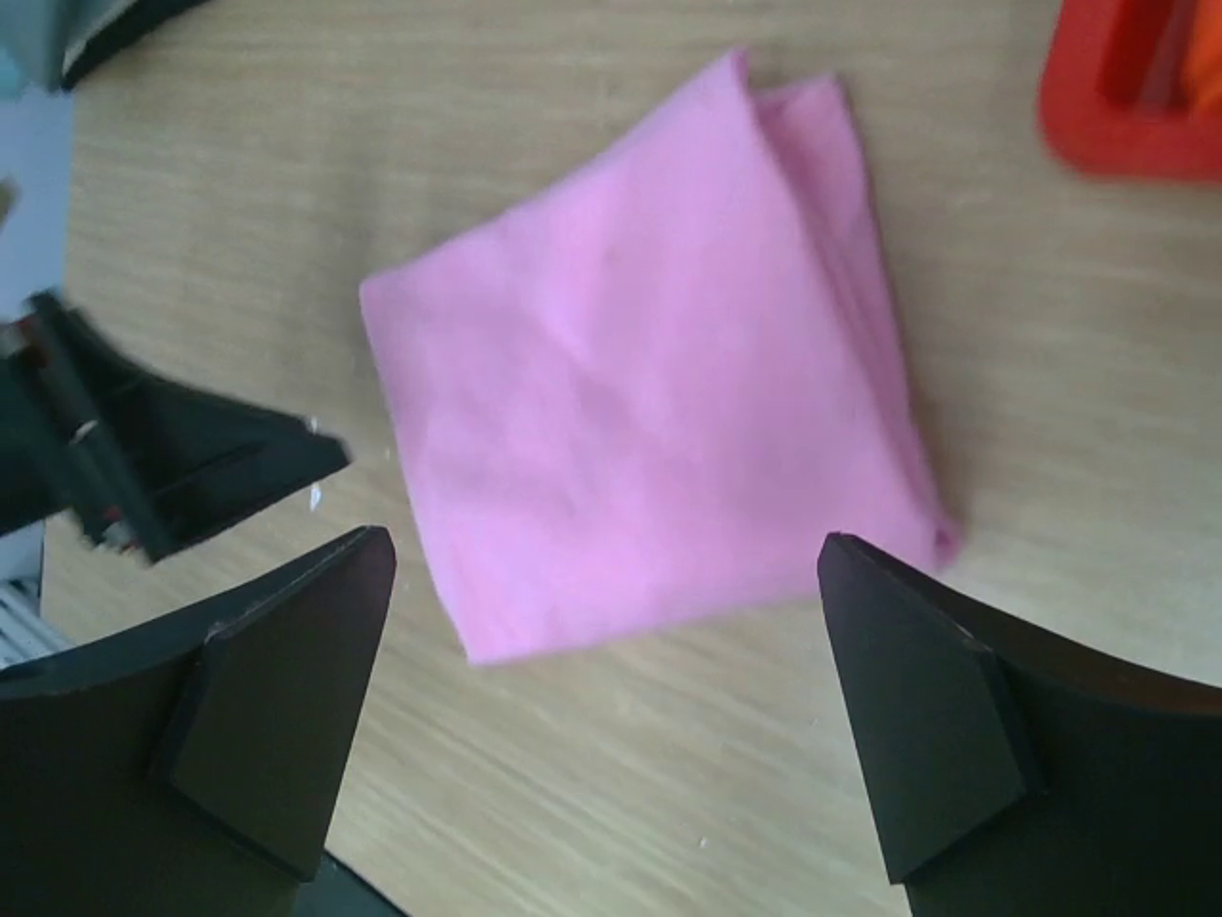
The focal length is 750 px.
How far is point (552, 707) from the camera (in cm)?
37.6
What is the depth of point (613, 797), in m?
0.36
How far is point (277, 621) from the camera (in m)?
0.10
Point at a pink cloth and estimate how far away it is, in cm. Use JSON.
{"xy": [642, 373], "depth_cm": 29.8}
